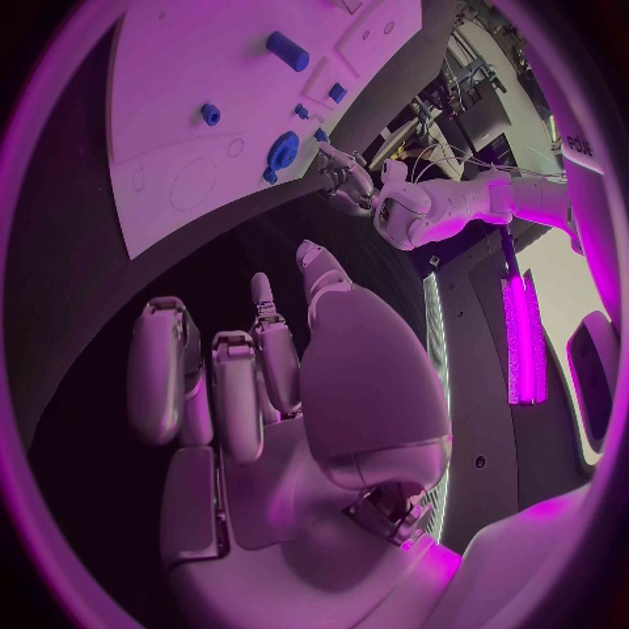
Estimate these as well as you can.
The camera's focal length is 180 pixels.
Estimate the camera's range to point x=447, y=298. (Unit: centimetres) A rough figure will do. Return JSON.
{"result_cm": 181}

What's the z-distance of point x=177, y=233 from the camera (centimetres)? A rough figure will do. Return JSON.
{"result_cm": 20}

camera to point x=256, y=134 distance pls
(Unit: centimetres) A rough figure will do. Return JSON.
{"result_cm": 17}

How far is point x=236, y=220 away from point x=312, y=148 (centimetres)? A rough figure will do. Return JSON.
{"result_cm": 20}

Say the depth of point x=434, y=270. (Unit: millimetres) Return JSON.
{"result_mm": 2252}

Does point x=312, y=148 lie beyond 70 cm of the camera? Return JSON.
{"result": false}

